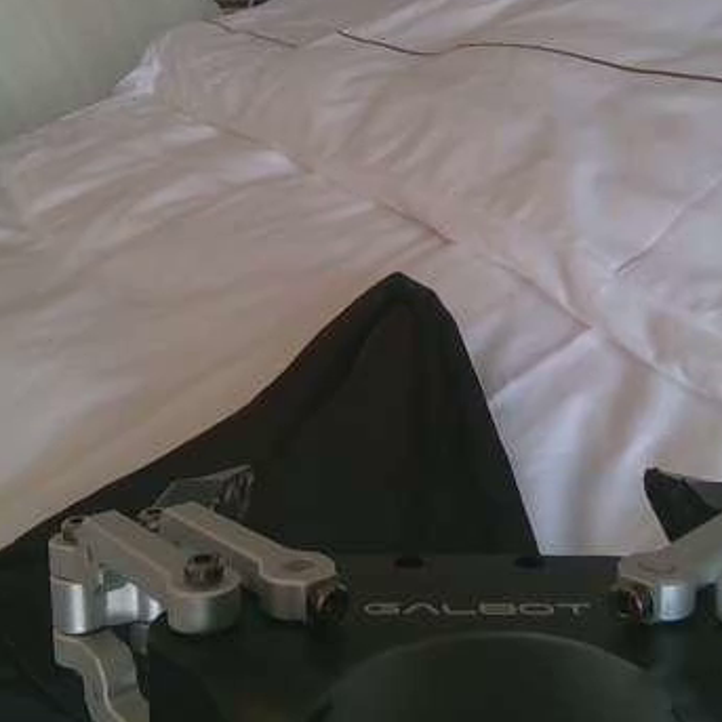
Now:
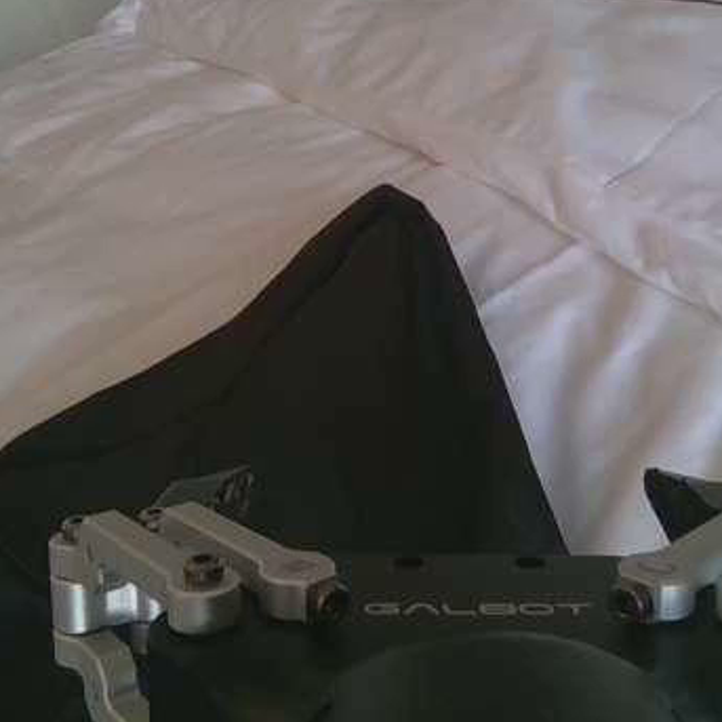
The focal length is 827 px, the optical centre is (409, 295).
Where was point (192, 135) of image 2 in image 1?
[208, 207]
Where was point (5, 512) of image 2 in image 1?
[18, 613]
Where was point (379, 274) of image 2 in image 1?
[391, 367]
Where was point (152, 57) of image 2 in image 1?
[170, 122]
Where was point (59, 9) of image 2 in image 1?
[81, 65]
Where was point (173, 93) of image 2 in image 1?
[190, 161]
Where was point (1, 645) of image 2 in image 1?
out of view
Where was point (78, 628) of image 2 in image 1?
on the gripper
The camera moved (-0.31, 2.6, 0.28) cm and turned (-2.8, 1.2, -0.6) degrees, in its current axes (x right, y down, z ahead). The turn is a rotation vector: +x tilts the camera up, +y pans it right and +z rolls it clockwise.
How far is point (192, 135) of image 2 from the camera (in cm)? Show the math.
In image 1: (208, 207)
Lens distortion: small
With the camera's turn undone = (208, 207) rotated by (2.8, -1.2, 0.6) degrees = (189, 163)
Parallax in y = 163 - 135 = 28 px
Pixels from centre = 163 - 295 = -132 px
Depth = (focal length * move down - pixels from centre * move ahead) / parallax = (827 * 2.6 - (-132) * 0.28) / 28 = (2150.2 - (-36.96)) / 28 = 2187.16 / 28 = 78.1 cm
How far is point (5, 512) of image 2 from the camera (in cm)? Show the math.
In image 1: (18, 613)
Lens distortion: small
With the camera's turn undone = (18, 613) rotated by (2.8, -1.2, 0.6) degrees = (1, 566)
Parallax in y = 566 - 512 = 54 px
Pixels from centre = 566 - 295 = 271 px
Depth = (focal length * move down - pixels from centre * move ahead) / parallax = (827 * 2.6 - 271 * 0.28) / 54 = (2150.2 - 75.88) / 54 = 2074.32 / 54 = 38.4 cm
